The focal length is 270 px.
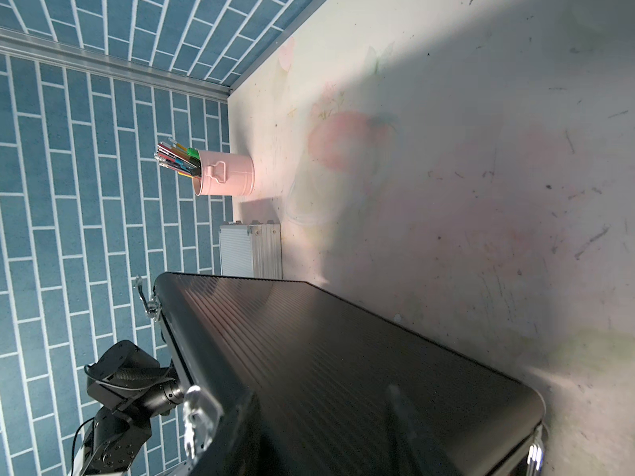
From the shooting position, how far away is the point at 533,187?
216 millimetres

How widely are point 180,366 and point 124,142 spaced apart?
65.5 centimetres

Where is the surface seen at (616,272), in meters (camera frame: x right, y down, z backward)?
(0.201, 0.022, -0.184)

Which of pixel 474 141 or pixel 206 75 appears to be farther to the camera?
pixel 206 75

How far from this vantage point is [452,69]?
0.853 ft

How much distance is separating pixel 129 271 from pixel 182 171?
28.5cm

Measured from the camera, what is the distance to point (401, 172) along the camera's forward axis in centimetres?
31.1

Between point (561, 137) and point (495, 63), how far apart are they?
0.081 metres

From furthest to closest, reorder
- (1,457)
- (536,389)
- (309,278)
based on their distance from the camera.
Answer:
(1,457)
(309,278)
(536,389)

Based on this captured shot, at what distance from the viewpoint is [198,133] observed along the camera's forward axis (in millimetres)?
714

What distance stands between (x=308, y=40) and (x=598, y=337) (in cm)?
47.9

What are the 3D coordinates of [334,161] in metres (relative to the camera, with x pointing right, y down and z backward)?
(0.025, -0.104, -0.398)

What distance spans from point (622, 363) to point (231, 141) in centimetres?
74.2

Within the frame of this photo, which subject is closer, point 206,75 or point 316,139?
point 316,139

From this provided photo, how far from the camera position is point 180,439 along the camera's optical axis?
772 millimetres

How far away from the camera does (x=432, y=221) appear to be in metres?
0.284

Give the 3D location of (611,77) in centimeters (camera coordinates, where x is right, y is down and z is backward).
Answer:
(19.3, -9.9, -18.2)

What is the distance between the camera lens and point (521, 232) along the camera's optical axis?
0.224m

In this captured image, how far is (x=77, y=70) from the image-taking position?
563mm

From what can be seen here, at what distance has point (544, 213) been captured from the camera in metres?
0.212

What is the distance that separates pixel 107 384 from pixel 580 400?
1.623 ft

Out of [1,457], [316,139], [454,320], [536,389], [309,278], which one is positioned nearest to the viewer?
[536,389]

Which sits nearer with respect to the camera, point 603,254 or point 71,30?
point 603,254
